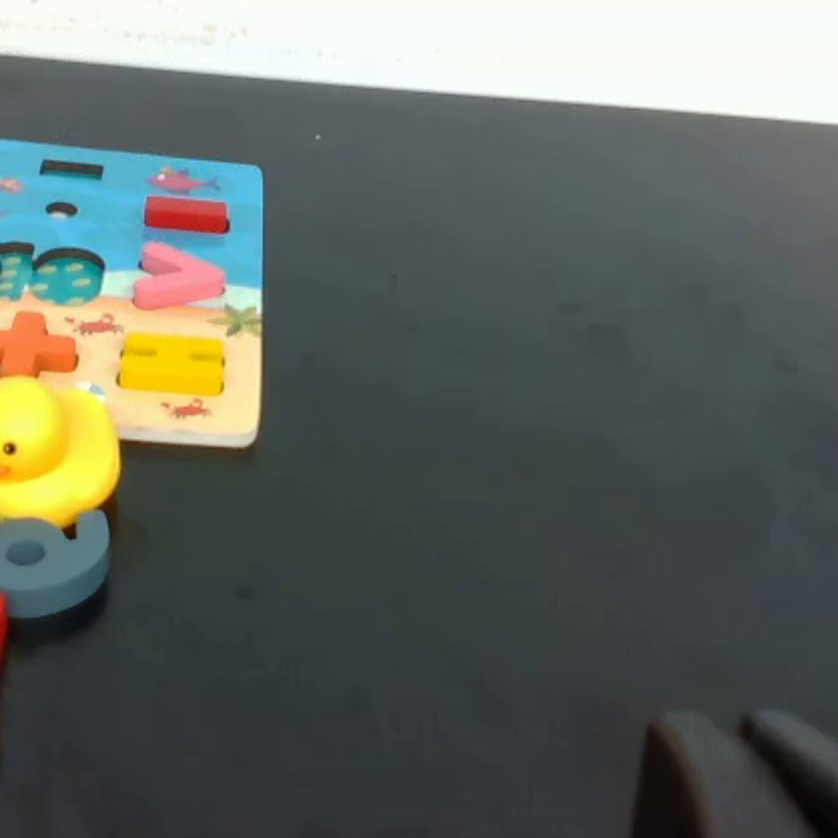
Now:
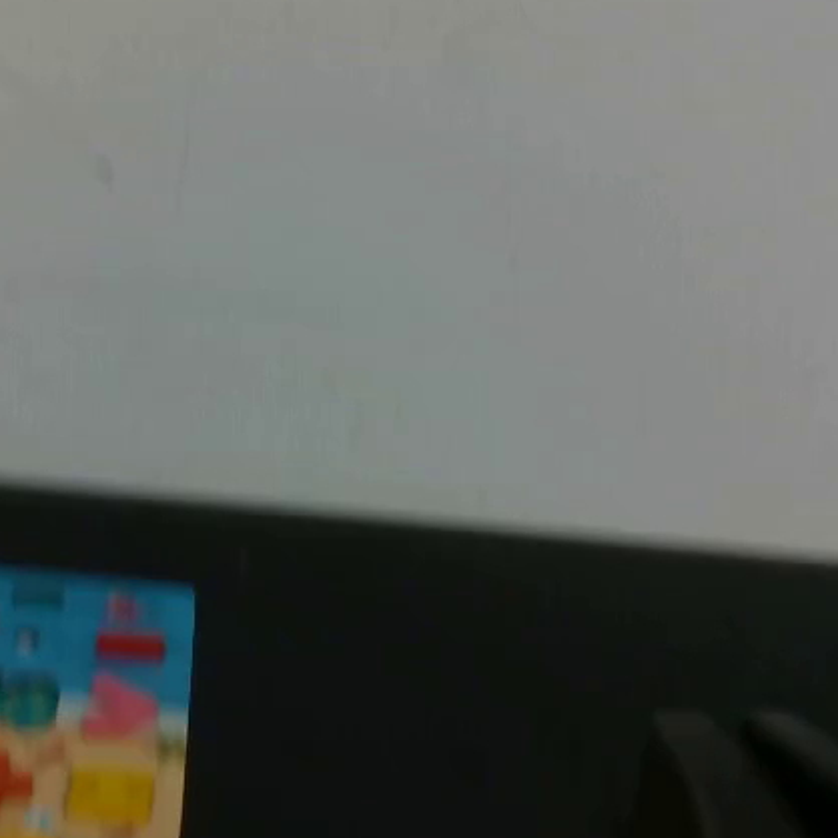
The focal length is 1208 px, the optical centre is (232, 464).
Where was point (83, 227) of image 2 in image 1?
out of view
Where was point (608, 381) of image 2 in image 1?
out of view
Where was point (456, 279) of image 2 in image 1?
out of view
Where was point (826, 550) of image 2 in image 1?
out of view
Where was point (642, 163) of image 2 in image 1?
out of view
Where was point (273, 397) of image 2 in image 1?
out of view
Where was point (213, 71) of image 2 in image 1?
out of view
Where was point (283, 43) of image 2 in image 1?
out of view
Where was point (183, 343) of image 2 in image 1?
out of view
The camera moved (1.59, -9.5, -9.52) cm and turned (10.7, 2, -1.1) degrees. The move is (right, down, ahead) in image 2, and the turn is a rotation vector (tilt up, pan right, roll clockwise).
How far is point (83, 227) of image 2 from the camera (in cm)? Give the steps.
Match in image 1: out of view, so can't triangulate
Depth ≈ 61.9 cm
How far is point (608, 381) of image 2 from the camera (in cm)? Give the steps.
Match in image 1: out of view, so can't triangulate
Depth ≈ 66.5 cm
